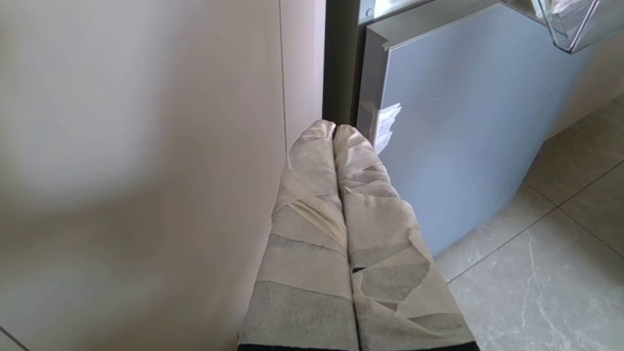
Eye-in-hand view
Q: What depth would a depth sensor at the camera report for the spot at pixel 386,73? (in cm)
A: Close to 57cm.
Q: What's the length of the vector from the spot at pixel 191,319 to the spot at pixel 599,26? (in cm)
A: About 75cm, straight-line.
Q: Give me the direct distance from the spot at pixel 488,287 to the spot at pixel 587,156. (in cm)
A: That's roughly 61cm.
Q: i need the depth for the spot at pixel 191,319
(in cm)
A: Looks like 83cm.
